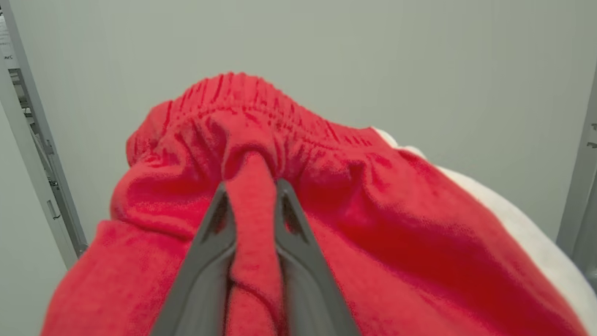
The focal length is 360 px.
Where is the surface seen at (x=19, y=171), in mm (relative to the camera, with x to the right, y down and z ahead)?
(-394, 5, 446)

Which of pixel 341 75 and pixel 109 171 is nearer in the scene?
pixel 341 75

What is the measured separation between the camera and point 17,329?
442 millimetres

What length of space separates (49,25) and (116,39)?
15.2cm

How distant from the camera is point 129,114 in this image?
662mm

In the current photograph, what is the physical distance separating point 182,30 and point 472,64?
0.45 m

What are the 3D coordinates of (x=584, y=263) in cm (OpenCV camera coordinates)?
(45.9, 15.4, 63.0)

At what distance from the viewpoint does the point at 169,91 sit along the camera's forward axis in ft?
2.07

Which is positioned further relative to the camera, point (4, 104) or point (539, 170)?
point (539, 170)

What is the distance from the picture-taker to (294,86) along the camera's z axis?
0.59m

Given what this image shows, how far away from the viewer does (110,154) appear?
0.70 metres

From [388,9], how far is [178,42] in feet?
1.12

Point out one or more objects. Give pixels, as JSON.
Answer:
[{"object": "garment", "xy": [434, 301]}]

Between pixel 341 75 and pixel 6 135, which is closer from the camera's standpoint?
pixel 6 135

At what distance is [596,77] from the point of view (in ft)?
1.74

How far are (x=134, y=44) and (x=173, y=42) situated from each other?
0.08m

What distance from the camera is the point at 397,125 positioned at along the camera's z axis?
594 millimetres

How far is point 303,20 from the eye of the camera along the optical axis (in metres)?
0.56
